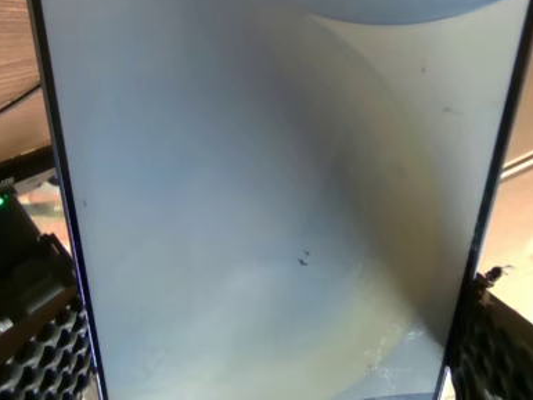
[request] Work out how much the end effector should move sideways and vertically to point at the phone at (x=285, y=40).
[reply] 0.2 inches to the right / 2.3 inches up
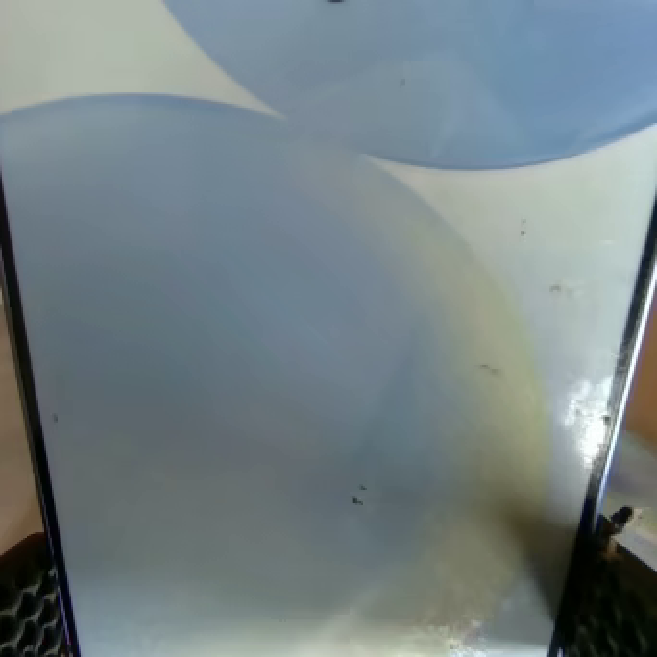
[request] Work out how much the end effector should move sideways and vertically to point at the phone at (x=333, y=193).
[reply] 0.2 inches to the right / 2.3 inches up
